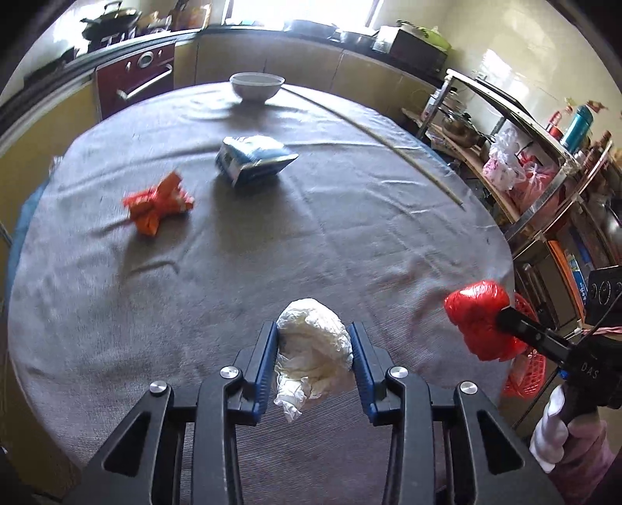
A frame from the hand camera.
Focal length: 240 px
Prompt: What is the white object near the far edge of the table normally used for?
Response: It is a bowl, normally used for holding food.

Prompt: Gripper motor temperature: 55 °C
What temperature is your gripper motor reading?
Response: 55 °C

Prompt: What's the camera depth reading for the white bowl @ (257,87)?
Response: 14.3 inches

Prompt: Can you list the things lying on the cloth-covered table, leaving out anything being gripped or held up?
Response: A bowl, a long thin stick, a blue-and-silver packet and a crumpled orange wrapper.

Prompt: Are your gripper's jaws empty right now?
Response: No, they're not.

